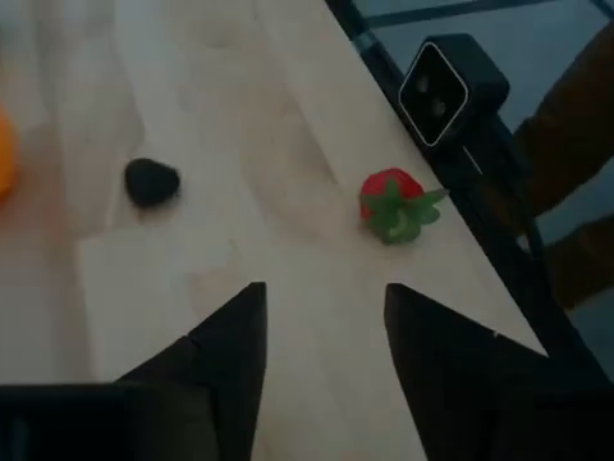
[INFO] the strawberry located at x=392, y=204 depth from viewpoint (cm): 20
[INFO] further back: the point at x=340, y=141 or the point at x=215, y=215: point at x=340, y=141
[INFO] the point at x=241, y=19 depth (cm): 29
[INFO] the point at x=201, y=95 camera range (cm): 25
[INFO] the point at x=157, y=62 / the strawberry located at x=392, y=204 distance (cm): 18
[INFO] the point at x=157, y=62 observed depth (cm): 26
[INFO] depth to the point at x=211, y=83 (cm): 26
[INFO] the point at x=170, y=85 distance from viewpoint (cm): 25
